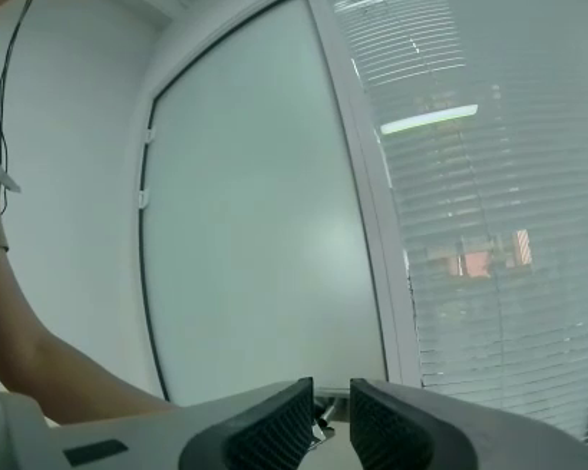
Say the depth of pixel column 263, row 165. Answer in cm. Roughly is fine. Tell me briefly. Measured from the camera, pixel column 263, row 165 is 52 cm away.
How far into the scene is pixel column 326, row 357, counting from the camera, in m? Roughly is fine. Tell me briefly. The camera sees pixel column 326, row 357 at a depth of 0.38 m.
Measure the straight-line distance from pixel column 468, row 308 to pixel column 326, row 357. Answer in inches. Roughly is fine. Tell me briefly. distance from pixel column 468, row 308 to pixel column 326, row 357 is roughly 11 in
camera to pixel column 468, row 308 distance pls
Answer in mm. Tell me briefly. From the lens, pixel column 468, row 308 is about 259 mm away.
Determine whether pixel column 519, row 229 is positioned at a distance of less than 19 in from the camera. Yes.
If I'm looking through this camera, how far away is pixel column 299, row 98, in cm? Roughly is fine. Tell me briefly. The z-distance from the camera to pixel column 299, row 98 is 49 cm.
